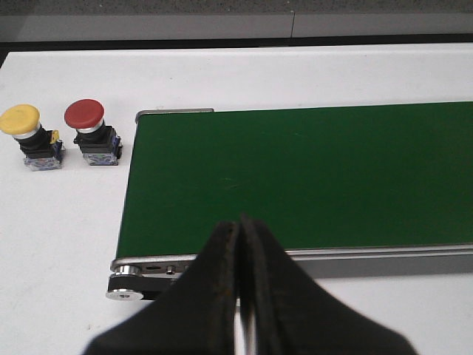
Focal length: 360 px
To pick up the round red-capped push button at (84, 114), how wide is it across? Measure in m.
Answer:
0.037 meters.
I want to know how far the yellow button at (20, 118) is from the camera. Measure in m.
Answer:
0.360 meters.
